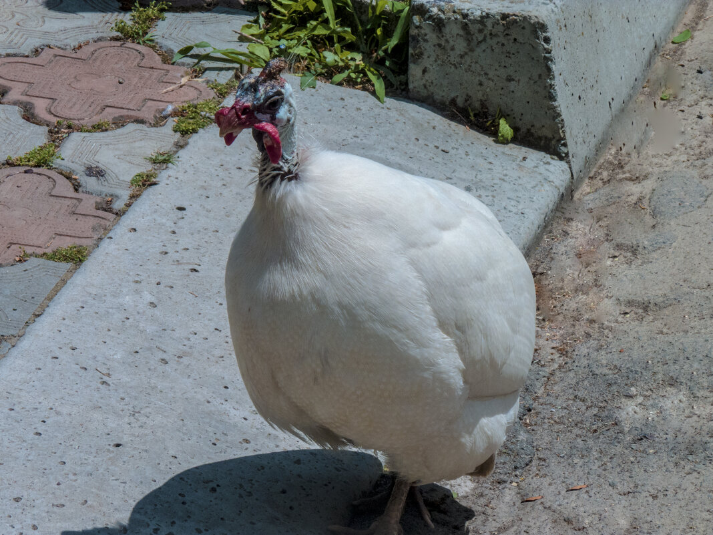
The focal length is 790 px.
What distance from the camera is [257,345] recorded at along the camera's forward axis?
2.49 meters

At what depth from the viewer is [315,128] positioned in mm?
4988

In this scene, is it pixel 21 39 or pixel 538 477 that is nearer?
pixel 538 477

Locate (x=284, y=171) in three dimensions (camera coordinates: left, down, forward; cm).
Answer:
(22, -29, 239)

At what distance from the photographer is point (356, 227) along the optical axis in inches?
92.8

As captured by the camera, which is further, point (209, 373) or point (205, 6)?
point (205, 6)

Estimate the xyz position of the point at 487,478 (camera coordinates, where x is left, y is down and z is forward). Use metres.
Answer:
(-0.61, 0.98, 3.68)

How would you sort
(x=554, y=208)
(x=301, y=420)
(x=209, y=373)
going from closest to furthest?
(x=301, y=420), (x=209, y=373), (x=554, y=208)

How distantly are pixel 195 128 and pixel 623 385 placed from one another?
9.29ft

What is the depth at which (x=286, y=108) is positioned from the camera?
7.78 ft

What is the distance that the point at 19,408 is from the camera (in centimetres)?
298

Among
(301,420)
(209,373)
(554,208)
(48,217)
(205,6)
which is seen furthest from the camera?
(205,6)

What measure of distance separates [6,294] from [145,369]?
2.62ft

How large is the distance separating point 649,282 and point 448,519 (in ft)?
6.23

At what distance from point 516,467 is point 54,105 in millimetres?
3453

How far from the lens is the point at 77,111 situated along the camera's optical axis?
484cm

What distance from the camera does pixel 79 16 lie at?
5.80 m

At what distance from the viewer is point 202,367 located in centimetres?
345

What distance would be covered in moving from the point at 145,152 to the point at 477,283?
8.50 ft

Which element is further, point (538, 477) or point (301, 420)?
point (538, 477)

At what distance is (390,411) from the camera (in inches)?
100

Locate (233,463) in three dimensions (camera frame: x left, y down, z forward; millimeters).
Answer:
(483, 770, 3104)

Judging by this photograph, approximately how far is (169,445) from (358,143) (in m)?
2.53
